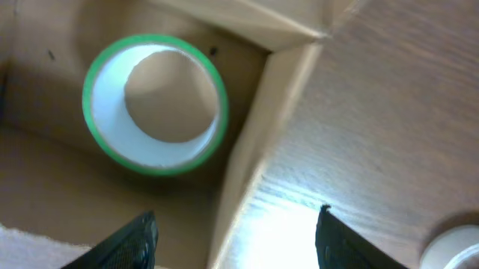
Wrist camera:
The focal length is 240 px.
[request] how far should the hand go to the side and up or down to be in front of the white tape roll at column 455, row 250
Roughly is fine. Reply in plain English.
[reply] 0.22 m right and 0.14 m down, roughly.
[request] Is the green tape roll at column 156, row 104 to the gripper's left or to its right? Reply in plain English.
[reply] Should be left.
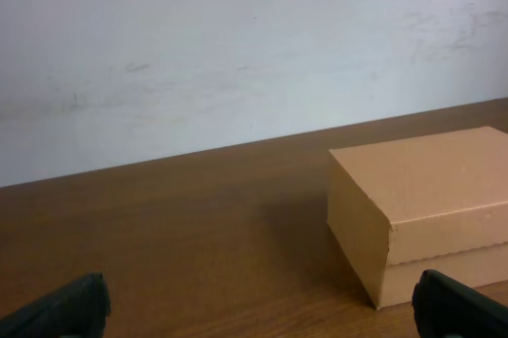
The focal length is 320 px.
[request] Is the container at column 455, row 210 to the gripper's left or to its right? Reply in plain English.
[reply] Should be right.
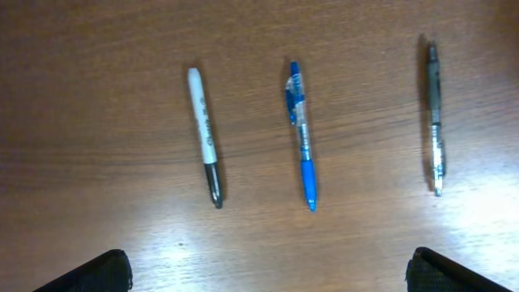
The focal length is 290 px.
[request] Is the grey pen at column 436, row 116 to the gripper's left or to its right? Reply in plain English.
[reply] Should be right.
